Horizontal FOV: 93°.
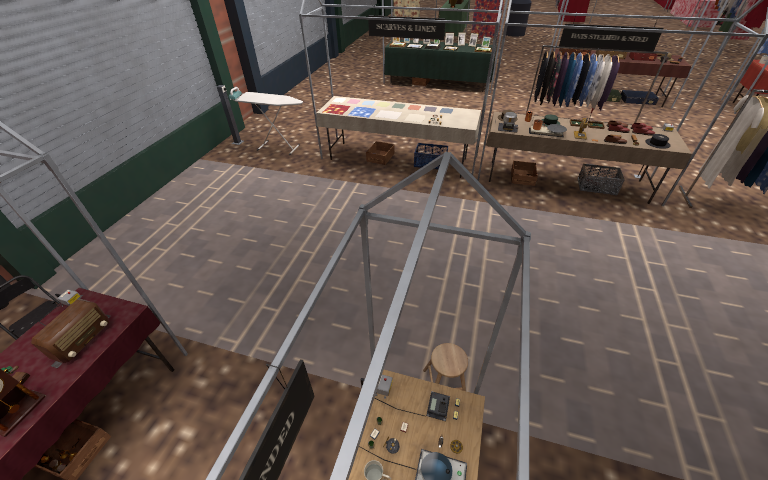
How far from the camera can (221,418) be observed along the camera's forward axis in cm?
302.3

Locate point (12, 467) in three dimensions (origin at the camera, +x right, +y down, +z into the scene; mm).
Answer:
(-2171, 1330, 2138)

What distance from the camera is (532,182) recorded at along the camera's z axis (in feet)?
17.829

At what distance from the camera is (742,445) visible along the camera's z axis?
2.800m

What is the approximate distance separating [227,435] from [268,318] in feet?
3.705

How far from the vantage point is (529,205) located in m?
5.105

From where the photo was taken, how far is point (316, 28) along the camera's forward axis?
9.411 meters

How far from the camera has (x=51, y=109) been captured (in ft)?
13.405

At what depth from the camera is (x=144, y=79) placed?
5079 millimetres

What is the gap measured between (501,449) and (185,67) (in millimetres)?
6563

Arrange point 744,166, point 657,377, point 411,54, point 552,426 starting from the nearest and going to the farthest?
point 552,426 → point 657,377 → point 744,166 → point 411,54

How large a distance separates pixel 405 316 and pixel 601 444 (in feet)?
6.237

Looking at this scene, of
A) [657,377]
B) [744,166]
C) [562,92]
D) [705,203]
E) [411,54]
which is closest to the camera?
[657,377]

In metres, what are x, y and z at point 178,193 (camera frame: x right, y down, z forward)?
(-3.082, -0.697, 5.485)

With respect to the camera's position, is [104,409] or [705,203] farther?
[705,203]

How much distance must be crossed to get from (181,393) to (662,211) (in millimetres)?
6059

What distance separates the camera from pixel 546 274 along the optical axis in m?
4.140

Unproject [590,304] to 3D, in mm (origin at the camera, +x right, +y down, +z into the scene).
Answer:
(2155, 673, 3817)

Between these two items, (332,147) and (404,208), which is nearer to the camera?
(404,208)

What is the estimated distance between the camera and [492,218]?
490.5 cm

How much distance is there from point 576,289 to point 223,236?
4275 mm

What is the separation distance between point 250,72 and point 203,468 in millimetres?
6658

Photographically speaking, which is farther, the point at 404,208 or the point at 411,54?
the point at 411,54
